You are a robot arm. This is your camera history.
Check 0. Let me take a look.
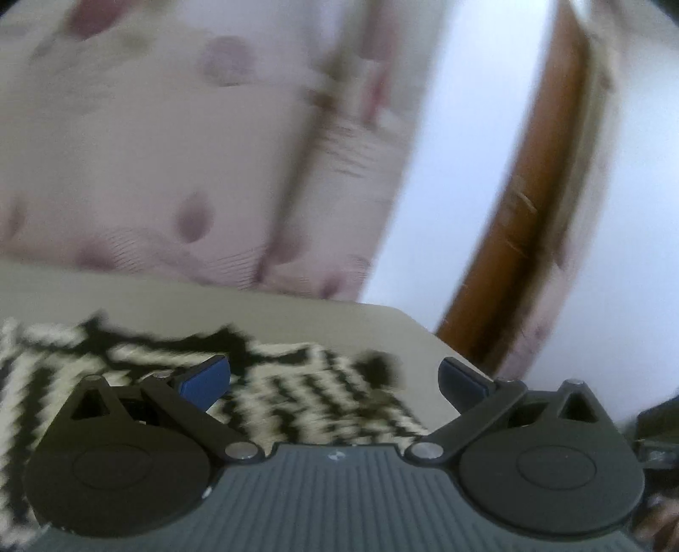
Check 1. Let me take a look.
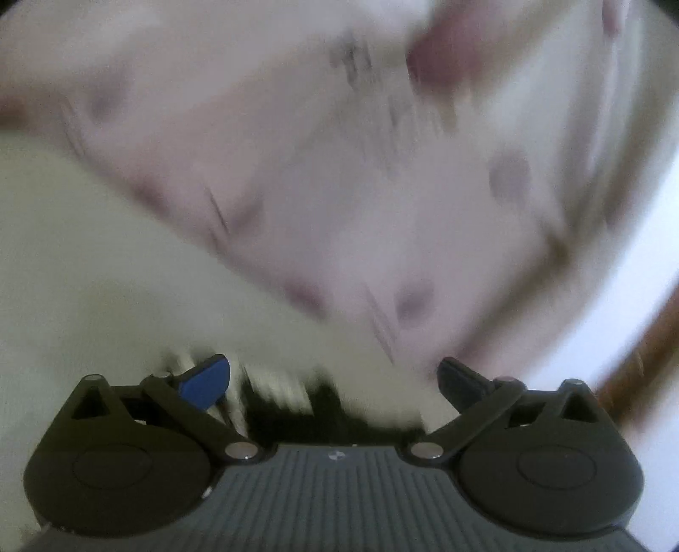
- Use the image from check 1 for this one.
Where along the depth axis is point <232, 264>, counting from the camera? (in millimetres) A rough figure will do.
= 375
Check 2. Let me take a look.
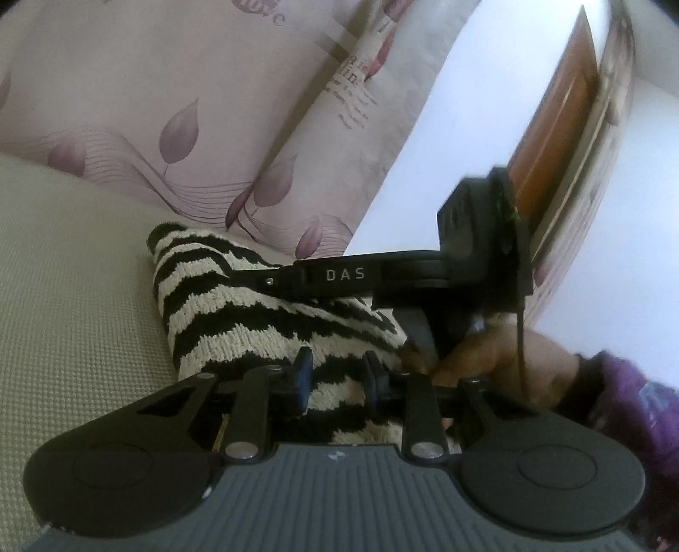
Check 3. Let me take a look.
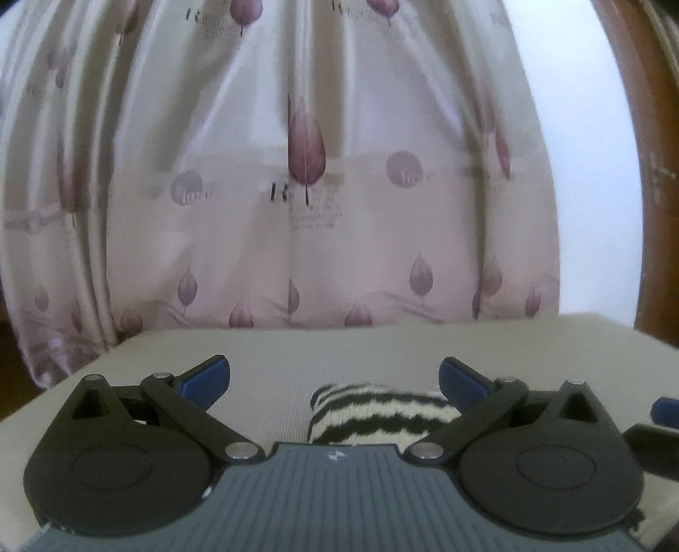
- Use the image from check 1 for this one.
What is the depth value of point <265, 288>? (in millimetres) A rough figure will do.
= 385
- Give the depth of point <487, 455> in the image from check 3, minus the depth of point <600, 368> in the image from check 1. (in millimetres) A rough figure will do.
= -640
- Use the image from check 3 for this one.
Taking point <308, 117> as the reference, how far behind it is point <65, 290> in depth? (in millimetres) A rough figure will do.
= 137
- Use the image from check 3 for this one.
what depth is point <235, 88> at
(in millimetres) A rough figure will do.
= 571
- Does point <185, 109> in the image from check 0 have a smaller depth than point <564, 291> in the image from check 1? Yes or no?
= Yes
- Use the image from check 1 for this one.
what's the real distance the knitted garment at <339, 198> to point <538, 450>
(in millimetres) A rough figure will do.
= 339
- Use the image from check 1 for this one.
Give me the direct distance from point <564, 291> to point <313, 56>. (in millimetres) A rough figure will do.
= 527
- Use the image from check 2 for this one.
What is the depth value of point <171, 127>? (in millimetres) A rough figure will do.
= 344
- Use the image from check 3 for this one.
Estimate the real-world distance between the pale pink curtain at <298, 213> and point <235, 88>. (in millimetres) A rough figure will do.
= 325
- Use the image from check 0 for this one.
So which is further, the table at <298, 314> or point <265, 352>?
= table at <298, 314>
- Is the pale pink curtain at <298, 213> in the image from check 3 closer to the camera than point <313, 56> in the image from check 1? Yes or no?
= No
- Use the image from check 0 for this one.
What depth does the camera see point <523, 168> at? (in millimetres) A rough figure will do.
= 915
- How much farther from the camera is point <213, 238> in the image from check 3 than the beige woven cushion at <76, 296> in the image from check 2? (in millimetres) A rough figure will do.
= 524
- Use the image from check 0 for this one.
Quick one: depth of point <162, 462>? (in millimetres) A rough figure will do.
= 52
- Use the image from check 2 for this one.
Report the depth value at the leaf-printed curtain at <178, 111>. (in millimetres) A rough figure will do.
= 336
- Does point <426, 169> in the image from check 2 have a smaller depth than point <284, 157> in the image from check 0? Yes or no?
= No
